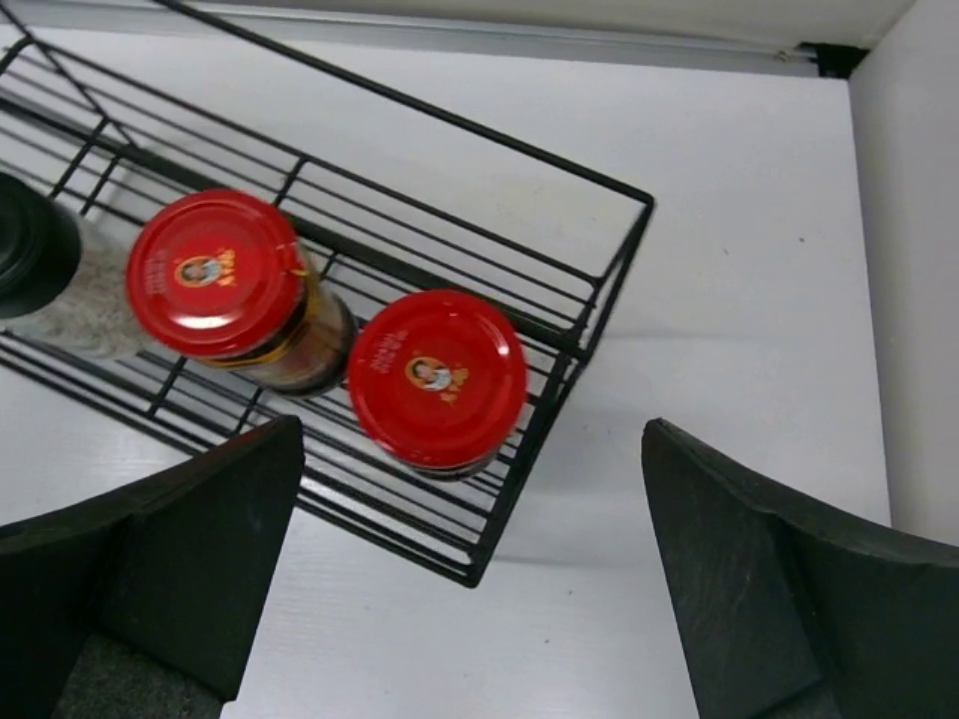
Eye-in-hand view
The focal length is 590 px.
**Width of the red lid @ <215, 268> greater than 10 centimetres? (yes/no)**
No

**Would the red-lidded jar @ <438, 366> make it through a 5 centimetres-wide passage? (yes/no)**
No

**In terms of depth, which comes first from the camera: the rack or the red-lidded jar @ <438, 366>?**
The red-lidded jar

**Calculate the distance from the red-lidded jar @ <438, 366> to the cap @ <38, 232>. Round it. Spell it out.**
Nineteen centimetres

